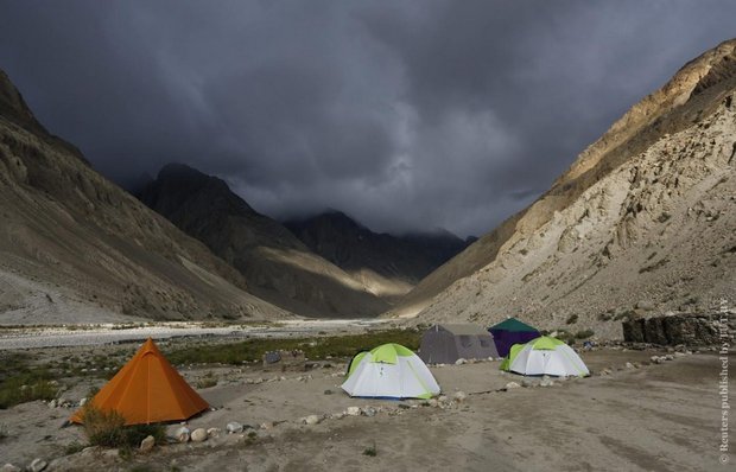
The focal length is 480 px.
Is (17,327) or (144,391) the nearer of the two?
(144,391)

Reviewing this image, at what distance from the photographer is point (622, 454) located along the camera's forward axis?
27.2 ft

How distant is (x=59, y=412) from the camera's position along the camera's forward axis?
12.2 meters

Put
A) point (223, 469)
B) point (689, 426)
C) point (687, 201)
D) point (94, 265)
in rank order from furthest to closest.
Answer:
1. point (94, 265)
2. point (687, 201)
3. point (689, 426)
4. point (223, 469)

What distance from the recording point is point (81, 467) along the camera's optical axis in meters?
7.92

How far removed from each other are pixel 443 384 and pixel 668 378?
281 inches

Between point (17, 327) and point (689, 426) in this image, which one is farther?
point (17, 327)

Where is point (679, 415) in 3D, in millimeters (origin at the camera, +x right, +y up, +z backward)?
(7007, -4044, -10695)

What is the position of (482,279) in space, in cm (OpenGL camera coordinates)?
(1560, -590, -6475)

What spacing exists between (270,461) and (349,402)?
5136 millimetres

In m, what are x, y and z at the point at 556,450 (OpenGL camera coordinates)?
(3.42, -3.90, -8.66)

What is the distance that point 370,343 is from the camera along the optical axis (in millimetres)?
36344

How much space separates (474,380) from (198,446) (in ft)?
35.0

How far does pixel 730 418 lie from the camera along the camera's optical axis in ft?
33.4

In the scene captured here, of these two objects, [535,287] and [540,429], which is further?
[535,287]

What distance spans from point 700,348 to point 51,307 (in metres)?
63.8

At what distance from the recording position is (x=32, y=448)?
9.10 meters

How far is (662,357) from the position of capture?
19531 mm

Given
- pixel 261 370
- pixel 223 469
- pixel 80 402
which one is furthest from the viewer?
pixel 261 370

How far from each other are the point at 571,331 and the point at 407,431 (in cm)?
2507

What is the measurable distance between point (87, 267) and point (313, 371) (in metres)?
65.7

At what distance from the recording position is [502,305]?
48.9 m

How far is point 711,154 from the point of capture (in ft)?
123
